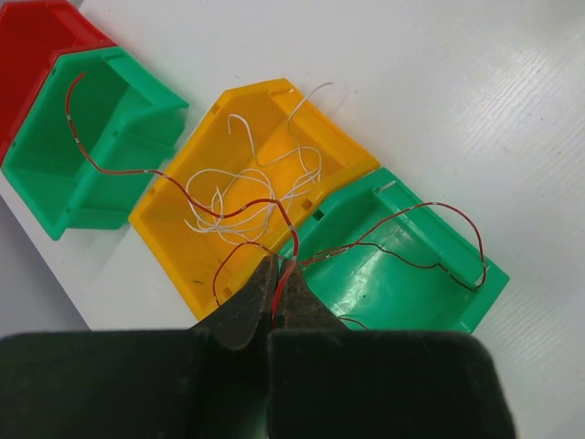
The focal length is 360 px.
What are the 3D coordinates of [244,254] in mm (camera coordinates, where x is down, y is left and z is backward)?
(29, 48, -342)

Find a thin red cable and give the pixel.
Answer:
[119, 172]

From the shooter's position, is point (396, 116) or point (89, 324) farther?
point (89, 324)

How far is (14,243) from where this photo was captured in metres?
0.470

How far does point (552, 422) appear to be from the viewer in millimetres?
253

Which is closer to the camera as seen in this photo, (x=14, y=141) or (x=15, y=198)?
(x=14, y=141)

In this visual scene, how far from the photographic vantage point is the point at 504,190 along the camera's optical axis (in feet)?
0.890

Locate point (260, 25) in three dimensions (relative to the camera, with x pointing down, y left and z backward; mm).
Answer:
(-200, 34, -357)

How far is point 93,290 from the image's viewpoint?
42.4 cm

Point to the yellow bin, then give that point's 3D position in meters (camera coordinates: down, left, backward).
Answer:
(174, 247), at (0.019, 0.103, -0.304)

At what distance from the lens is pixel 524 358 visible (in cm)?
26.1

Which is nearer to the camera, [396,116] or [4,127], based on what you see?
[396,116]

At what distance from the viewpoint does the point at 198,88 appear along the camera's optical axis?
38.1 centimetres

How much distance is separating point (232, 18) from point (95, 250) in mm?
306

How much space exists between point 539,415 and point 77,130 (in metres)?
0.512

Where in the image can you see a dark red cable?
(430, 203)

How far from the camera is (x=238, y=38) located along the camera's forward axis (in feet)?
1.200

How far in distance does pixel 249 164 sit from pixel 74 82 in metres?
0.205

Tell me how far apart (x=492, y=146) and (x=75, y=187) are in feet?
1.457

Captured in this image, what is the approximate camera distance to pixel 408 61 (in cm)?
30.2
